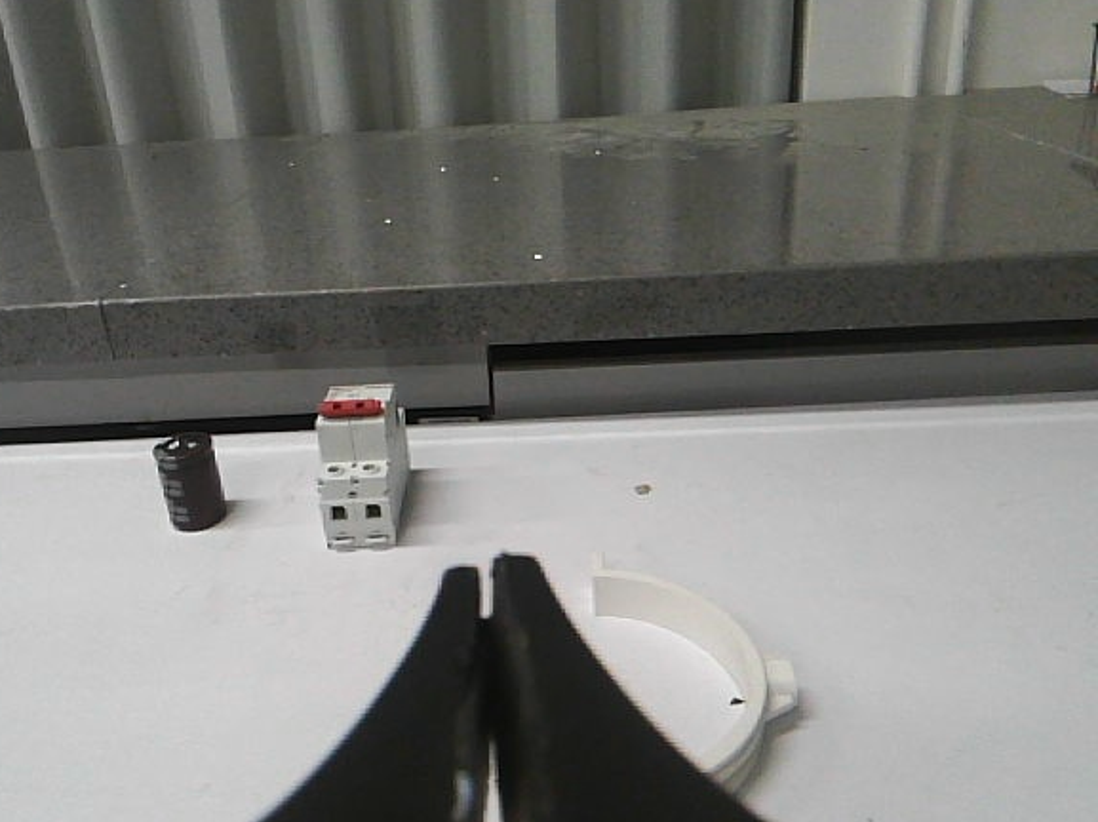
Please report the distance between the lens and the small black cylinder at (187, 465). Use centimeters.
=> 48.8 cm
